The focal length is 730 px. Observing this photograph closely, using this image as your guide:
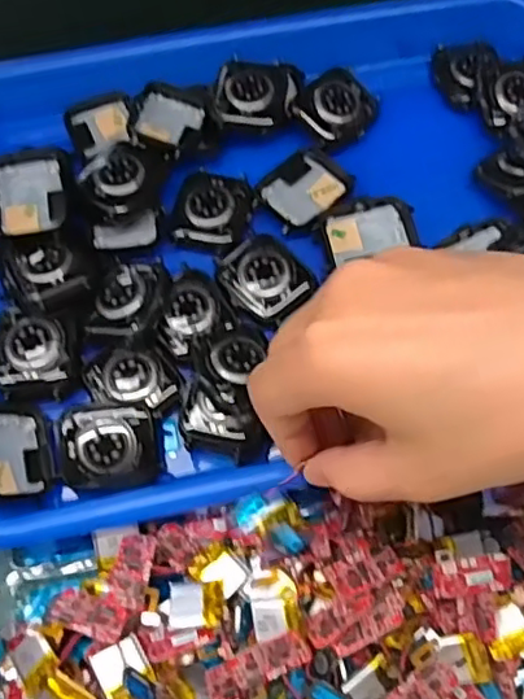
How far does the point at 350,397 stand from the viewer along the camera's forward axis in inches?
7.79

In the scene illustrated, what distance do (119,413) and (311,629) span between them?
0.12 metres

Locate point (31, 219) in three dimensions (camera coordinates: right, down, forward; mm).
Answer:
(-108, -61, 345)

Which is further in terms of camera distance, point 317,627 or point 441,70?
point 441,70

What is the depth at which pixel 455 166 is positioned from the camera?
1.207 feet

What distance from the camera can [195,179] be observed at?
1.193 feet

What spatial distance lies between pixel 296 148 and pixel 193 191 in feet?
0.19

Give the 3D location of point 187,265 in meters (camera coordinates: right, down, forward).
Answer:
(-0.036, -0.040, 0.349)

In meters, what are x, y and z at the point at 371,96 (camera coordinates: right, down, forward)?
(0.056, -0.130, 0.377)

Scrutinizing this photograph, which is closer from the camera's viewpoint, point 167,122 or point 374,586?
point 374,586

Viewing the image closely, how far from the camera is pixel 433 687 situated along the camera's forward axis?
26.2cm

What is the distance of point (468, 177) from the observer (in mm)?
363

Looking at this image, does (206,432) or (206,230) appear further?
(206,230)

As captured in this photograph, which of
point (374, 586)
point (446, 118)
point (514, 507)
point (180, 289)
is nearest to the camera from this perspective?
point (374, 586)

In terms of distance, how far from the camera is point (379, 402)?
195 millimetres

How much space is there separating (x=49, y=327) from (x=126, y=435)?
6.1 cm

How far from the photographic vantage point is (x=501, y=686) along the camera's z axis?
0.28 m

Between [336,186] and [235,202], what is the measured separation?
0.169 ft

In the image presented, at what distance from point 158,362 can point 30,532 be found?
89 mm

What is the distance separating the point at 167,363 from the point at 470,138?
19.4 cm

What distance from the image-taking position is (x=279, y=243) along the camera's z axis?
35.0 cm

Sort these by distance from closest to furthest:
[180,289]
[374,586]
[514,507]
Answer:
[374,586] → [514,507] → [180,289]

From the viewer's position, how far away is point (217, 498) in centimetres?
31.0
